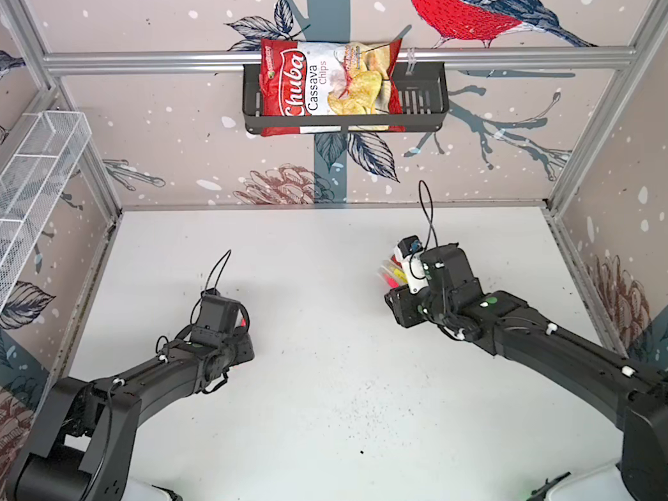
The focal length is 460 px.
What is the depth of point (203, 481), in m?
0.814
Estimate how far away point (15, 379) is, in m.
0.886
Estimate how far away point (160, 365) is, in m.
0.589
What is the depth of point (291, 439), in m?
0.858
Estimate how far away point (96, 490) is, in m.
0.432
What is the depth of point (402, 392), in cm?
90.8
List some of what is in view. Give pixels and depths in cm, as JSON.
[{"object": "white wire mesh shelf", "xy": [42, 159], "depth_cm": 89.2}]
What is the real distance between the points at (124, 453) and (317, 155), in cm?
85.7
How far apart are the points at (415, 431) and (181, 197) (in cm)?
82.4
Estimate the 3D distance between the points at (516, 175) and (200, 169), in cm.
82.0
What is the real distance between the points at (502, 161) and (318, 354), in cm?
68.4
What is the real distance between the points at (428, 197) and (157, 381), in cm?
48.0
